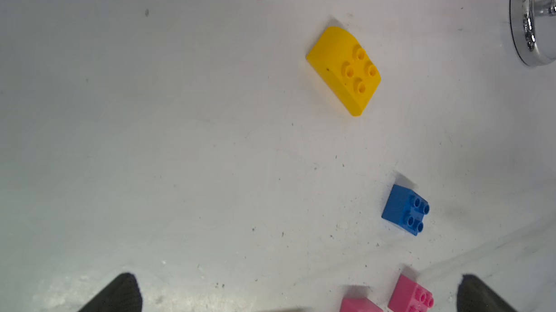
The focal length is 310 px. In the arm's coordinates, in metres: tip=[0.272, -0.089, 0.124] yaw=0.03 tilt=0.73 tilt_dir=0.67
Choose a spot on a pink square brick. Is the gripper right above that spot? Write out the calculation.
Pink square brick: at (410, 302)
Going straight down, the gripper lands at: (191, 197)
Error right in the picture ≈ 0.193 m
Error up in the picture ≈ -0.124 m
Picture right, in the arm's axes = (cos(yaw), sin(yaw)) = (cos(0.03), sin(0.03)) = (1.000, 0.030)
Picture up, in the arm's axes = (-sin(yaw), cos(yaw)) = (-0.030, 1.000)
Move = error right · picture right + error up · picture up = 0.193 · (1.000, 0.030) + (-0.124) · (-0.030, 1.000) = (0.197, -0.118) m
New position = tip + move = (0.272, -0.089) + (0.197, -0.118) = (0.469, -0.207) m
Distance to move = √(0.197² + (-0.118)²) = 0.230 m
Lined up (within 0.02 m)? 0.230 ≥ 0.02, so no
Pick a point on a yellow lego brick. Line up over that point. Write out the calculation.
Yellow lego brick: at (338, 57)
Going straight down, the gripper lands at: (191, 197)
Error right in the picture ≈ 0.102 m
Error up in the picture ≈ 0.083 m
Picture right, in the arm's axes = (cos(yaw), sin(yaw)) = (cos(0.03), sin(0.03)) = (1.000, 0.030)
Picture up, in the arm's axes = (-sin(yaw), cos(yaw)) = (-0.030, 1.000)
Move = error right · picture right + error up · picture up = 0.102 · (1.000, 0.030) + 0.083 · (-0.030, 1.000) = (0.100, 0.086) m
New position = tip + move = (0.272, -0.089) + (0.100, 0.086) = (0.372, -0.003) m
Distance to move = √(0.100² + 0.086²) = 0.132 m
Lined up to begin with (within 0.02 m)? 0.132 ≥ 0.02, so no
